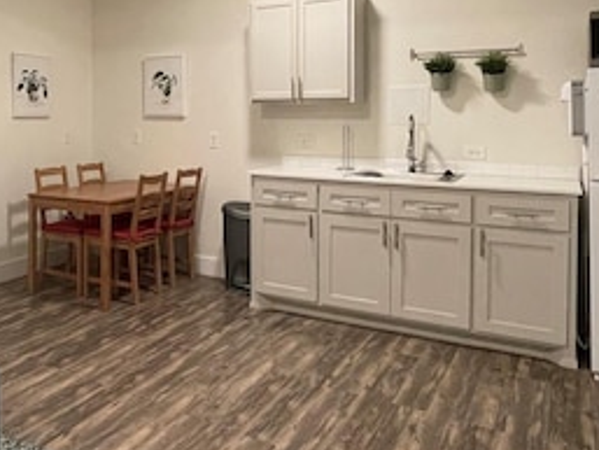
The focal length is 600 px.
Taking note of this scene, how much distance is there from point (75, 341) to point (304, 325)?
1.42 m

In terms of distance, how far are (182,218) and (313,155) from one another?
3.76 ft

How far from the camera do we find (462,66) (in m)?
4.04

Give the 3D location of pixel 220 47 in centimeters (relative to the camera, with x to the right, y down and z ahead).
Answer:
(-65, -142, 461)

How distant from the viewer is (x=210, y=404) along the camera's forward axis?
287 centimetres

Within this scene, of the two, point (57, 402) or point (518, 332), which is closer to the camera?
point (57, 402)

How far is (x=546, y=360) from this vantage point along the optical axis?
3.67m

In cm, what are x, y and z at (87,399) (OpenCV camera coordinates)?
(-100, 79, 279)

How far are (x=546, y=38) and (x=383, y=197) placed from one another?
1361 millimetres

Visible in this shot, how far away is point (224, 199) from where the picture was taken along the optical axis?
4843mm

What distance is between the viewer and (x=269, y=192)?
160 inches

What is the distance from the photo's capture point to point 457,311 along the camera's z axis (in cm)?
373

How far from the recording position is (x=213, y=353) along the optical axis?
3.43m

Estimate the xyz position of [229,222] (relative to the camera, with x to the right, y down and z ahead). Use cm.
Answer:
(-57, -4, 458)

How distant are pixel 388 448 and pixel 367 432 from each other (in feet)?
0.43

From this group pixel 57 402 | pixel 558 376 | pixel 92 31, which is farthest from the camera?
pixel 92 31

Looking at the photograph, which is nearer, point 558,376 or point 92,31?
point 558,376

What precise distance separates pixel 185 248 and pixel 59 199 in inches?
49.9

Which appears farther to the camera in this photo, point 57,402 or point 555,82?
point 555,82

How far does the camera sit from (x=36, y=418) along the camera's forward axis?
2.58 m

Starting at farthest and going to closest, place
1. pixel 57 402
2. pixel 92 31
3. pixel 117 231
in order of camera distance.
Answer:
pixel 92 31 > pixel 117 231 > pixel 57 402

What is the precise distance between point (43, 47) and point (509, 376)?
12.9 ft

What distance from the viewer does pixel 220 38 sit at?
4.60m
